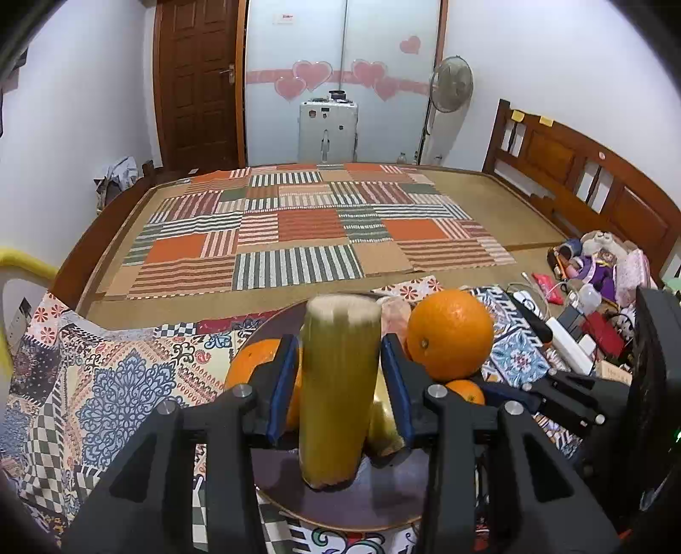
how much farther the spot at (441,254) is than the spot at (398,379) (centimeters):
58
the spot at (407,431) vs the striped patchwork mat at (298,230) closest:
spot at (407,431)
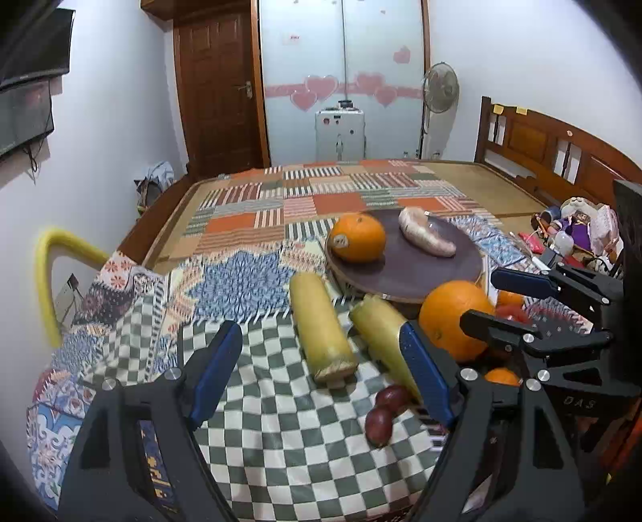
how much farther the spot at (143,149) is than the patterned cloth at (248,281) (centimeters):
119
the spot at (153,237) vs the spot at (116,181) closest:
spot at (153,237)
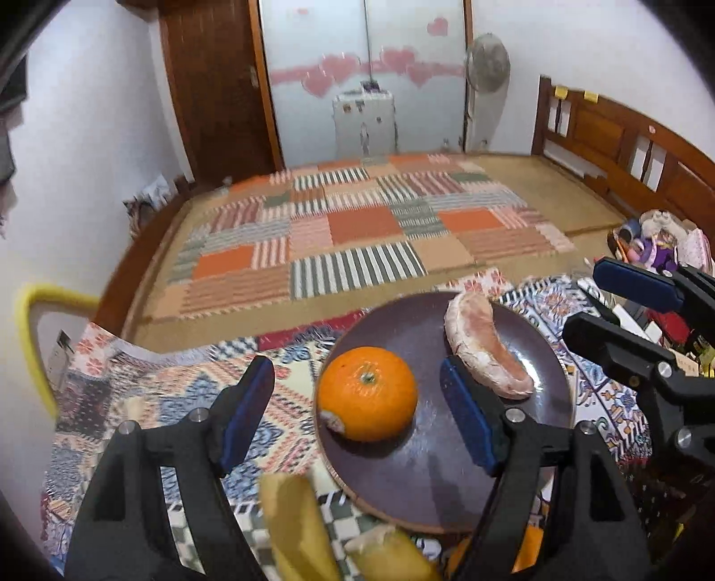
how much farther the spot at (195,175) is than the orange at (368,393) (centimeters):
203
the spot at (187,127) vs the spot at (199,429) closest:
spot at (199,429)
